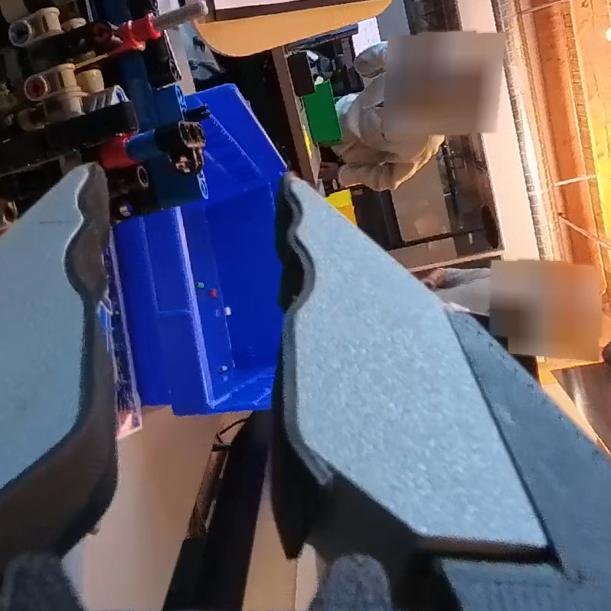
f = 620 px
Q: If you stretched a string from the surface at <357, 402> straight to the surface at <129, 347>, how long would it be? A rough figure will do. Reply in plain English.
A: From the surface at <357, 402> to the surface at <129, 347> it is 34 centimetres.
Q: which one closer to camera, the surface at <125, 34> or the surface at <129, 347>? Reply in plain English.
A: Looking at the surface at <125, 34> and the surface at <129, 347>, the camera sits closer to the surface at <125, 34>.
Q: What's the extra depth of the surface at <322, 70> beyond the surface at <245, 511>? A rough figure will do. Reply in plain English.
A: In this image, the surface at <322, 70> is behind the surface at <245, 511> by roughly 168 centimetres.
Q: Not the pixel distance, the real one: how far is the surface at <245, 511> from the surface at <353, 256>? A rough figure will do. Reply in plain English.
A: The straight-line distance between the surface at <245, 511> and the surface at <353, 256> is 41 centimetres.
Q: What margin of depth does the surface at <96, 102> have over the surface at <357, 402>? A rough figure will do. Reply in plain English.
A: Along the optical axis, the surface at <96, 102> is offset behind the surface at <357, 402> by 8 centimetres.
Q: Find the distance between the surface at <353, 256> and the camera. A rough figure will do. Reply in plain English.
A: From where the picture was taken, the surface at <353, 256> is about 11 centimetres away.
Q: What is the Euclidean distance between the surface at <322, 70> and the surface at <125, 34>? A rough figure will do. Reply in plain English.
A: distance from the surface at <322, 70> to the surface at <125, 34> is roughly 214 centimetres
